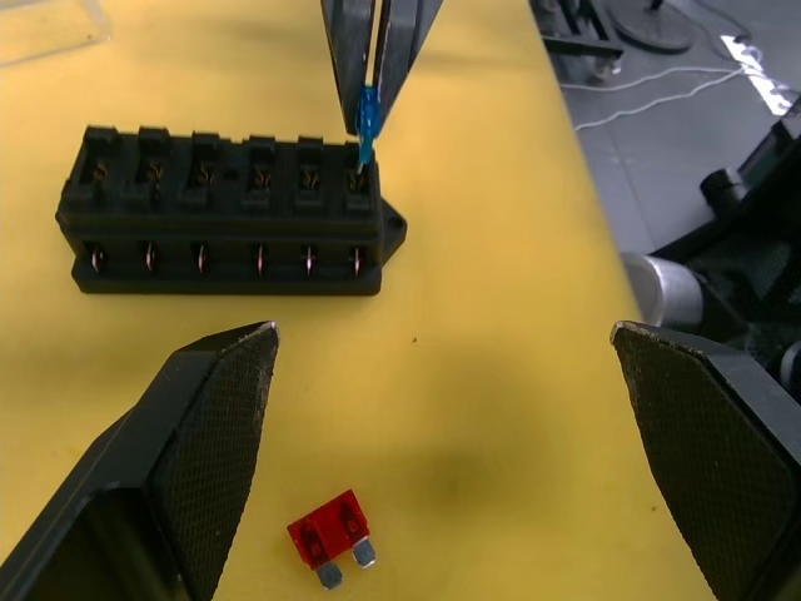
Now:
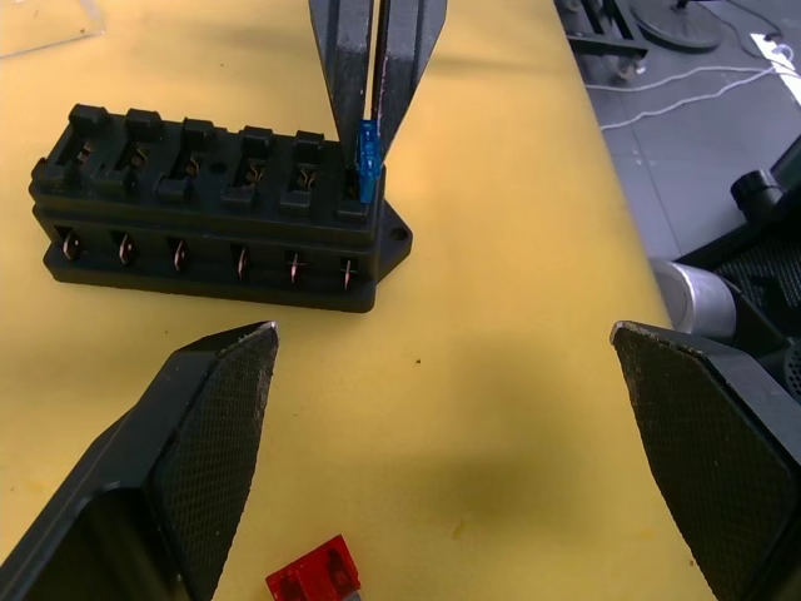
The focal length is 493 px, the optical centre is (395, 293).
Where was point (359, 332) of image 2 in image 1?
[366, 314]
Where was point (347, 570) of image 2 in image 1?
[357, 519]
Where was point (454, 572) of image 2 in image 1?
[453, 523]
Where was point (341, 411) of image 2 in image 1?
[348, 387]
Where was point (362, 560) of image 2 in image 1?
[372, 514]
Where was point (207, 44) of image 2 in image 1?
[209, 51]
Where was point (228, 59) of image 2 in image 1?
[230, 65]
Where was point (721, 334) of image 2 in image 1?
[689, 323]
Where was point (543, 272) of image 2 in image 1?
[526, 263]
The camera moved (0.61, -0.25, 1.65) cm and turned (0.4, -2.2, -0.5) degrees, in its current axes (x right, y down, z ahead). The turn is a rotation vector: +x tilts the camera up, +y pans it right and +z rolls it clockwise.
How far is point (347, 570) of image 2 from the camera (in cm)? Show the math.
In image 1: (357, 519)
Lens distortion: small
Corrected for the turn = (357, 519) rotated by (-0.4, 2.2, 0.5) degrees = (374, 522)
Shift in y = 522 - 570 = -48 px
Pixels from centre = 522 - 293 = 229 px
Depth = (focal length * move down - pixels from centre * move ahead) / shift = (493 * (-0.25) - 229 * 1.65) / (-48) = (-123.25 - 377.85) / (-48) = -501.1 / (-48) = 10.4 cm
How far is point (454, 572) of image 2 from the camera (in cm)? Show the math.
In image 1: (453, 523)
Lens distortion: small
Corrected for the turn = (453, 523) rotated by (-0.4, 2.2, 0.5) degrees = (470, 529)
Shift in y = 529 - 572 = -43 px
Pixels from centre = 529 - 293 = 236 px
Depth = (focal length * move down - pixels from centre * move ahead) / shift = (493 * (-0.25) - 236 * 1.65) / (-43) = (-123.25 - 389.4) / (-43) = -512.65 / (-43) = 11.9 cm
